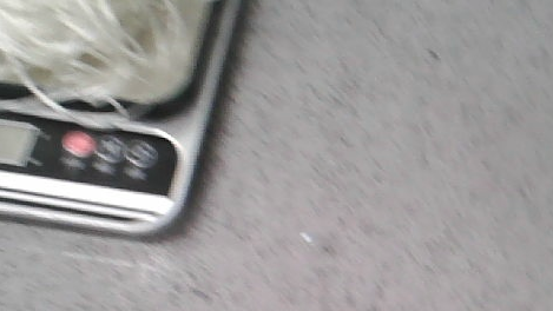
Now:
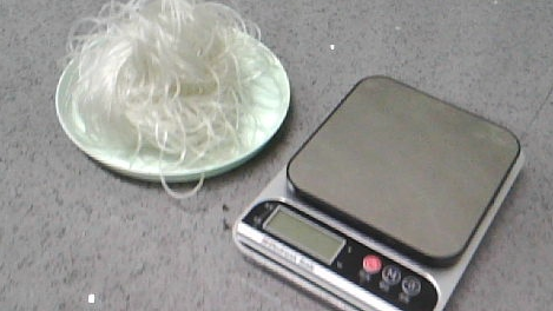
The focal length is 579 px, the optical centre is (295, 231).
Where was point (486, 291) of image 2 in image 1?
[253, 127]
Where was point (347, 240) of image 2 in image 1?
[35, 123]
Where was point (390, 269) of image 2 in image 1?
[106, 141]
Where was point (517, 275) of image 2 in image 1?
[286, 92]
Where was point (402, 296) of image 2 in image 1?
[133, 172]
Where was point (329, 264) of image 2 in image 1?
[19, 165]
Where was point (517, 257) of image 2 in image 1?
[281, 71]
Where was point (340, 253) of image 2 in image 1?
[32, 146]
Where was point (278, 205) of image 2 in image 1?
out of view
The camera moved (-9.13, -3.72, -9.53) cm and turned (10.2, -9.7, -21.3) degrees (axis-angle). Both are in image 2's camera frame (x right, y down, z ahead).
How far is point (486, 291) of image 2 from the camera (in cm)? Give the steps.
In image 1: (253, 127)
Lens distortion: small
Corrected for the turn = (253, 127) rotated by (-10.2, 9.7, 21.3) degrees = (371, 239)
Shift in x = 371 − 486 = -115 px
Pixels from centre = 371 − 295 = 76 px
Depth = (focal length × move right − pixels from centre × move ahead) ÷ shift = (579 × (-9.13) − 76 × (-9.53)) ÷ (-115) = (-5286.27 − (-724.28)) ÷ (-115) = -4561.99 ÷ (-115) = 39.7 cm
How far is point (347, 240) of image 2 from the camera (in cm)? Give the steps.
In image 1: (35, 123)
Lens distortion: small
Corrected for the turn = (35, 123) rotated by (-10.2, 9.7, 21.3) degrees = (182, 166)
Shift in x = 182 − 347 = -165 px
Pixels from centre = 182 − 295 = -113 px
Depth = (focal length × move right − pixels from centre × move ahead) ÷ shift = (579 × (-9.13) − (-113) × (-9.53)) ÷ (-165) = (-5286.27 − 1076.89) ÷ (-165) = -6363.16 ÷ (-165) = 38.6 cm
